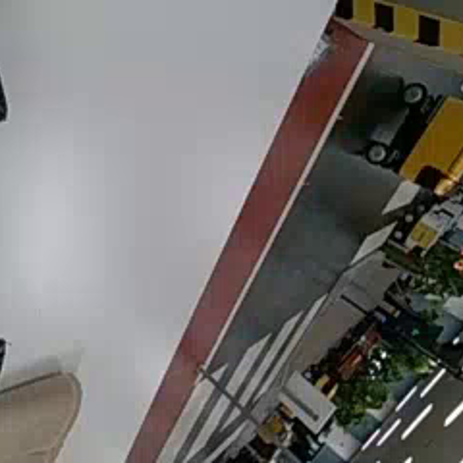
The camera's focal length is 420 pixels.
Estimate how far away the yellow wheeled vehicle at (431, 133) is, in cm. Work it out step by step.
Actual size ≈ 71.6 cm
Edges: (410, 179), (450, 96)
Apparent size = √((450 − 410)² + (179 − 96)²) = 92 px
Distance from the camera = focal length × actual size / apparent size = 420 × 71.6 / 92 = 326.9 cm
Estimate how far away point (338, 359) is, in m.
8.750
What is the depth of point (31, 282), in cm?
32.9
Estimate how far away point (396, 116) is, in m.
3.667
